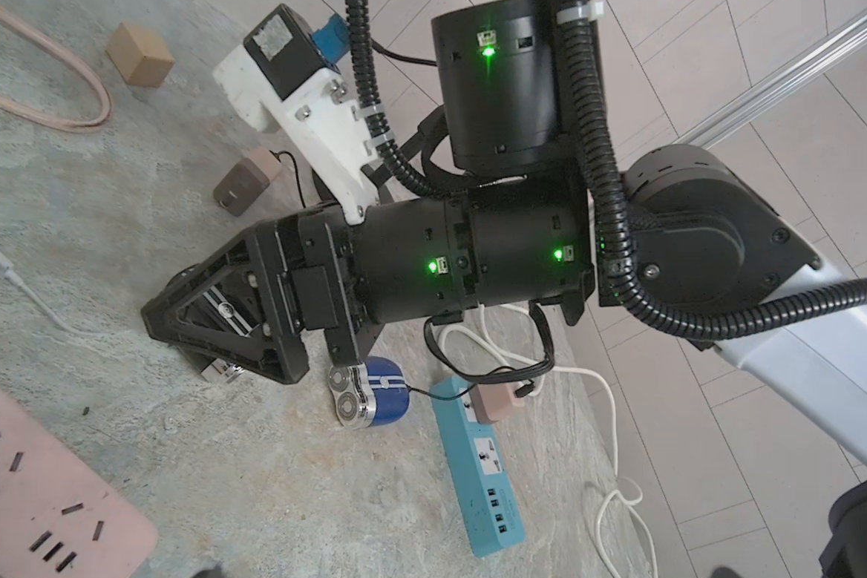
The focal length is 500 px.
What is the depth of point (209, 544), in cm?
26.9
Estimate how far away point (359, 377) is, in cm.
38.0
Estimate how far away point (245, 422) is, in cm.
31.7
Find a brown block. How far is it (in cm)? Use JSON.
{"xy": [138, 53], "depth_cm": 35.4}
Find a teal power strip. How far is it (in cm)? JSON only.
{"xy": [470, 439], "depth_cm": 45.9}
